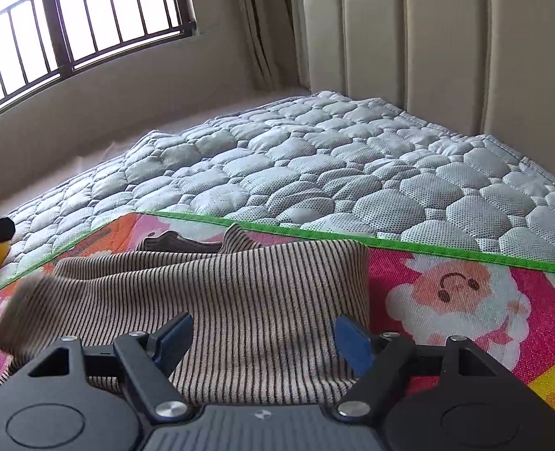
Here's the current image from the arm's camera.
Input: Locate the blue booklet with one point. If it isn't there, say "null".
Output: null
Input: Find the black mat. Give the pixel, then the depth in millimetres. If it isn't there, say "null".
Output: null
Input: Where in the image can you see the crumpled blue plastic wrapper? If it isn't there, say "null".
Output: null
